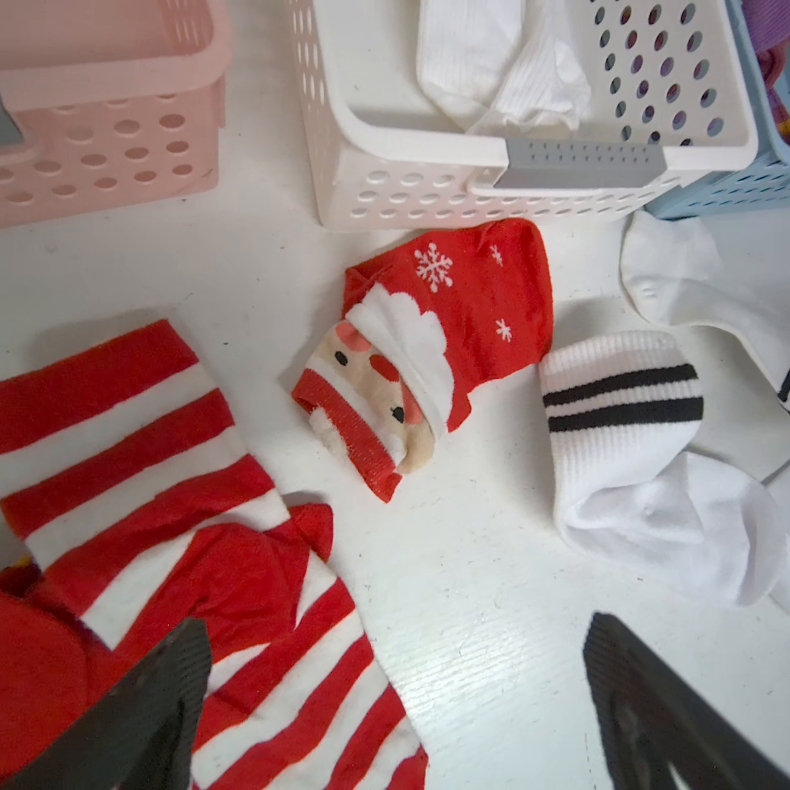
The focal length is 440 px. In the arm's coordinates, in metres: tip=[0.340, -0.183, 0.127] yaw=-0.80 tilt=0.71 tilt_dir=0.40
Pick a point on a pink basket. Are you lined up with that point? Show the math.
Pink basket: at (83, 170)
Going straight down, the gripper lands at: (329, 557)
Offset right in the picture ~ -0.098 m
Offset up in the picture ~ 0.137 m
Picture right, in the arm's axes = (cos(yaw), sin(yaw)) = (cos(-0.80), sin(-0.80)) = (0.697, -0.717)
Picture up, in the arm's axes = (-sin(yaw), cos(yaw)) = (0.717, 0.697)
Move = offset right * picture right + offset up * picture up = -0.098 * (0.697, -0.717) + 0.137 * (0.717, 0.697) = (0.030, 0.166) m
Goal = tip + move = (0.340, -0.183) + (0.030, 0.166) = (0.370, -0.017) m
Distance to move = sqrt(0.030**2 + 0.166**2) = 0.169 m
Lined up (within 0.02 m)? 0.169 >= 0.02, so no
